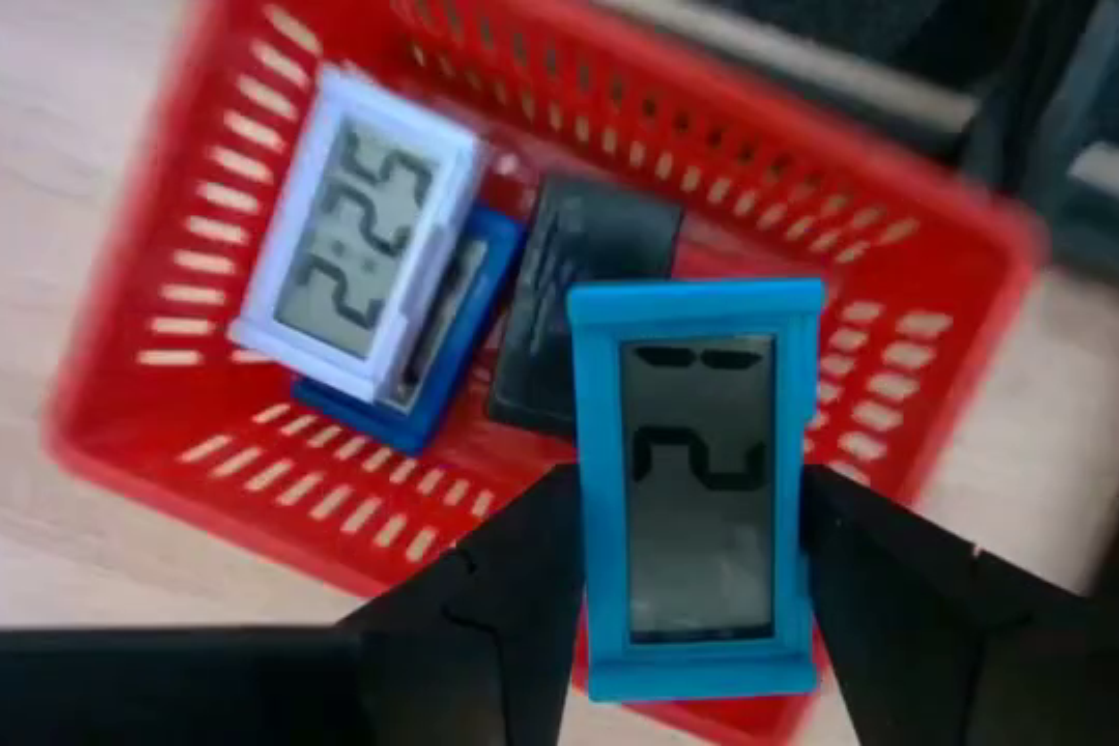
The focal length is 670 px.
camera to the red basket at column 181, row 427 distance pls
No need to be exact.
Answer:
14 centimeters
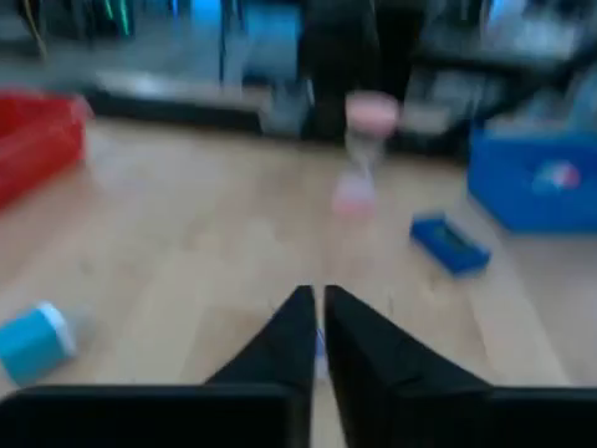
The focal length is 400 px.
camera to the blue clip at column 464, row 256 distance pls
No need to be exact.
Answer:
32 centimeters
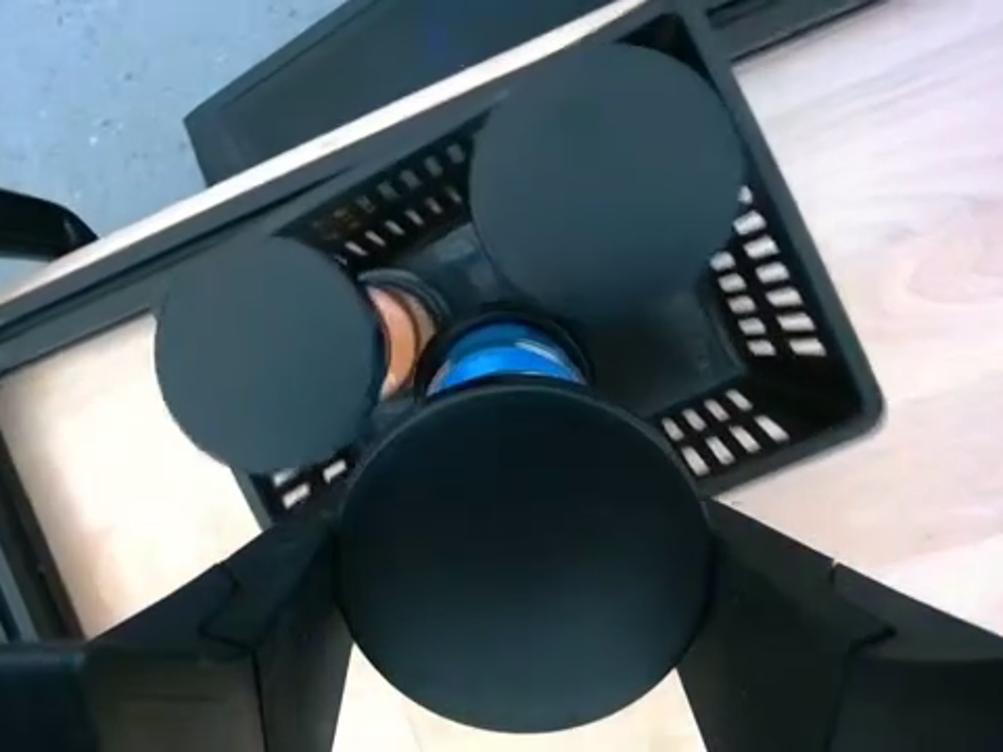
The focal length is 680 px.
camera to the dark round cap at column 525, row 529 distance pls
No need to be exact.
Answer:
8 centimeters
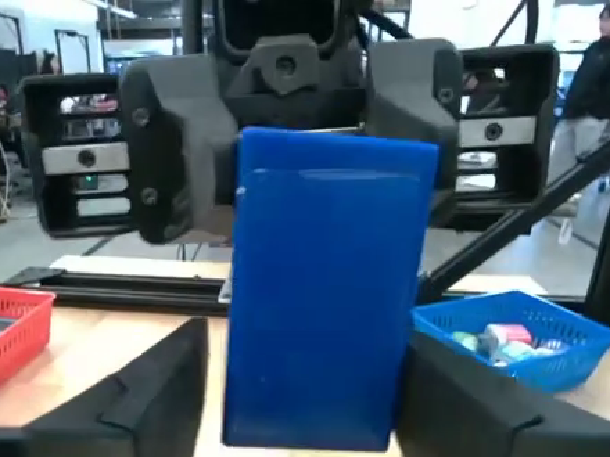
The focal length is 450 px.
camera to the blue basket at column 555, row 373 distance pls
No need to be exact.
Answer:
39 centimeters
